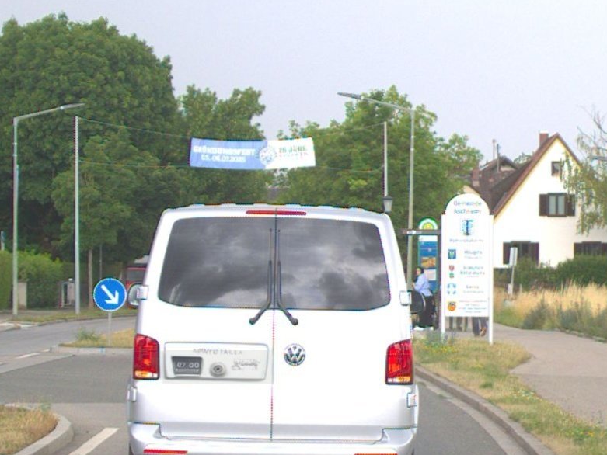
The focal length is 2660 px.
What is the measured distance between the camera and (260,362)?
16392 mm

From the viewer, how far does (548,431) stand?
24.2m

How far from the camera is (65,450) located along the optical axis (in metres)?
21.0

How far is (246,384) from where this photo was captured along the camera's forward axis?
53.6 feet

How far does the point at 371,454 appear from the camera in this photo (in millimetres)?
16232

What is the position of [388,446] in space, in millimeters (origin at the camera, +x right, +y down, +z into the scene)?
(520, 1333, 16316)

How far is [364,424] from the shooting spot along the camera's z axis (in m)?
16.3

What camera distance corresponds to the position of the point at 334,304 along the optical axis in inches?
645

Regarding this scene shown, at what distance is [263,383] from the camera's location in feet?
53.6

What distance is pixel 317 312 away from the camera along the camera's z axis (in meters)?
16.3
